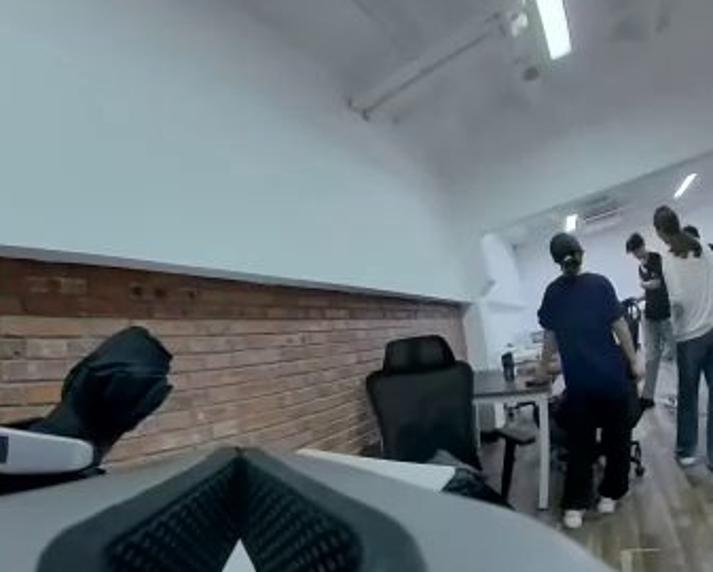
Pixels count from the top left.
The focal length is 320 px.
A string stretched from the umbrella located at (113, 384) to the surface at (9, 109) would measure 91 cm.
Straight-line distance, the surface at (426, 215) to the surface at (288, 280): 180 cm.
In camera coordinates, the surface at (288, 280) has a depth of 118 cm.
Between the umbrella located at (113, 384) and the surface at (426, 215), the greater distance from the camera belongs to the surface at (426, 215).
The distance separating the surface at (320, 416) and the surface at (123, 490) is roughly 136 cm.
